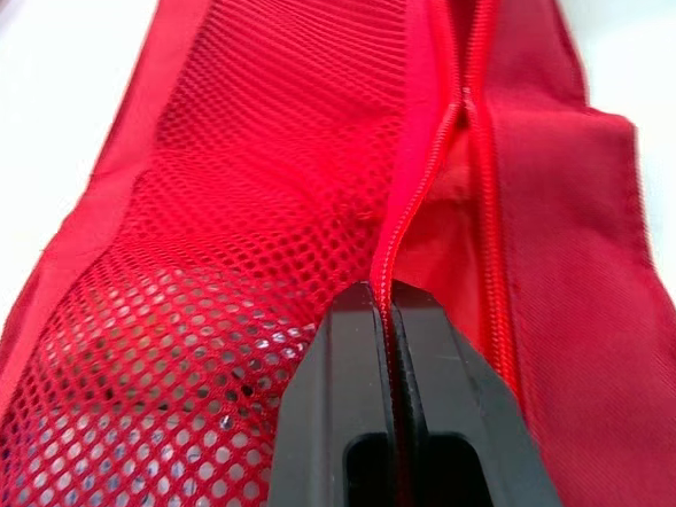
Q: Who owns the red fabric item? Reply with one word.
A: Unknown
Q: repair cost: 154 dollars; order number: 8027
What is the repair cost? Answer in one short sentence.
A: The repair cost is 154 dollars.
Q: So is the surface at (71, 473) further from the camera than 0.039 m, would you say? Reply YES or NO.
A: YES
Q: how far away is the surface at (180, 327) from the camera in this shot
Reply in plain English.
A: I'd estimate 0.102 m.
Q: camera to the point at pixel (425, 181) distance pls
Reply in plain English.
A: It's about 0.105 m away.
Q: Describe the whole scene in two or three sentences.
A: A dark gripper is holding the edge of a red fabric item, seen up close. The item has a mesh panel on the left, solid cloth on the right and a zip that is open between them. It lies against a plain white background.
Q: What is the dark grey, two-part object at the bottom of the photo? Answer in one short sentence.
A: It is the gripper, with its two fingers pinching the fabric.
